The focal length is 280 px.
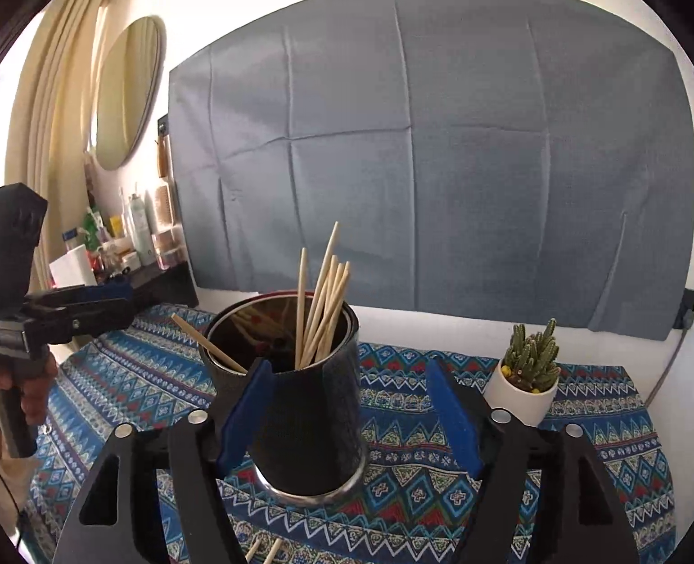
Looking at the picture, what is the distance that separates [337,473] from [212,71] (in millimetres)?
726

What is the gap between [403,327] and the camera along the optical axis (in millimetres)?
496

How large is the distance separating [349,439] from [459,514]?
13.0 cm

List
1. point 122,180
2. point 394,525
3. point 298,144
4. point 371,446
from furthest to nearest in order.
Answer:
point 122,180
point 298,144
point 371,446
point 394,525

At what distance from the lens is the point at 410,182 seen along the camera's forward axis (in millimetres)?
392

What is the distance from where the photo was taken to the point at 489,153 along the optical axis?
329mm

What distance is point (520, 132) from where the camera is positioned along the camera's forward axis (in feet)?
0.974

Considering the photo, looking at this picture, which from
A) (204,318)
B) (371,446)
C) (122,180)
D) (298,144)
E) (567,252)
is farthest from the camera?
(122,180)

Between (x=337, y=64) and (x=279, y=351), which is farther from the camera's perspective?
(x=337, y=64)

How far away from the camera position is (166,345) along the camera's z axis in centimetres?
42.7

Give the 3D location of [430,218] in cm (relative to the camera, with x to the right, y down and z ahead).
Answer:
(12.7, -9.7, 40.3)

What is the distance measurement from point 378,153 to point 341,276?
0.282 metres

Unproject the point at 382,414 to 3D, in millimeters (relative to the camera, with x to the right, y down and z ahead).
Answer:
(41, 151, 290)

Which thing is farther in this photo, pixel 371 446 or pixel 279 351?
pixel 371 446

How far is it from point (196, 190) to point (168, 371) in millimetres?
417

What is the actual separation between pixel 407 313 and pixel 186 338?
412 mm

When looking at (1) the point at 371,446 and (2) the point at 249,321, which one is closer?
(2) the point at 249,321

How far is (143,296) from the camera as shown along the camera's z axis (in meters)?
0.554

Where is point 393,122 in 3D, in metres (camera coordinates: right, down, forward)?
(0.069, -0.240, 0.364)

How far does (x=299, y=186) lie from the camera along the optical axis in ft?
1.516

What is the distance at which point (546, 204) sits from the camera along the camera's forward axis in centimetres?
32.0

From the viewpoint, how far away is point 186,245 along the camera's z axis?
653 millimetres

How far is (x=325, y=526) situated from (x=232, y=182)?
582 mm
